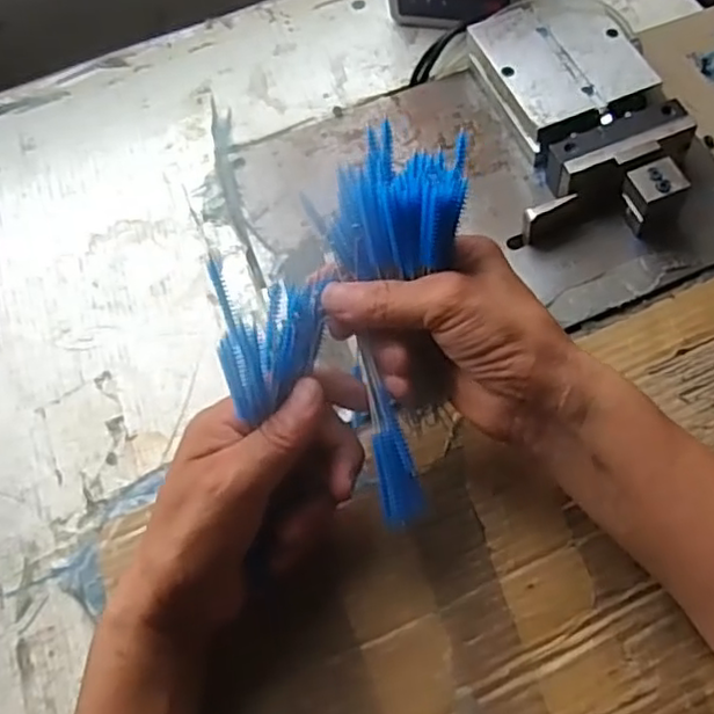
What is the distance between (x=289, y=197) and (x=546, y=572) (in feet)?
0.958

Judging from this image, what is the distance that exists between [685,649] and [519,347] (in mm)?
180

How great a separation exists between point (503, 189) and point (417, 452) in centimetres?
19.2

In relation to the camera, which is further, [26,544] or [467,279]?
[26,544]

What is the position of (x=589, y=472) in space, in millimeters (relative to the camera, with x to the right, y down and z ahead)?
(109, 53, 348)

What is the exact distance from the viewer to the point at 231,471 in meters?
0.349

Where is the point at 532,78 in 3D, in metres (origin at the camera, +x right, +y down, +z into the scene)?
(0.120, -0.191, 0.479)

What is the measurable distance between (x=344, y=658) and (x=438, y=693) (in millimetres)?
50

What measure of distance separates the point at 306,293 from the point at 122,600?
159 millimetres

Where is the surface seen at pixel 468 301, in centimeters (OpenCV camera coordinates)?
(5.1, -2.6, 33.4)

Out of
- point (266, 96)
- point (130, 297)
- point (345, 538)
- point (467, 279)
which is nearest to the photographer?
point (467, 279)

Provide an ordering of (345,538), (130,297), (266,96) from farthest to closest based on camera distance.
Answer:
1. (266,96)
2. (130,297)
3. (345,538)

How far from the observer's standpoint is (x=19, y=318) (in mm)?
516

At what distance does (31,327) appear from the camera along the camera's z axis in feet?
1.680

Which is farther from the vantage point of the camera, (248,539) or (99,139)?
(99,139)

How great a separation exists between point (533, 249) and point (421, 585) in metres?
0.214

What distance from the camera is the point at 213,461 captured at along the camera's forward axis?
1.174 feet

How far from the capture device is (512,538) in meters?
0.407

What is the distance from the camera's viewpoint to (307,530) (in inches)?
15.27

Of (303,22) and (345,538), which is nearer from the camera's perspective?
(345,538)

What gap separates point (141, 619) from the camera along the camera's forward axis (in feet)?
1.156

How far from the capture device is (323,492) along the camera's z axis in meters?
0.387

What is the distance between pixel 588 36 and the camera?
0.486 meters
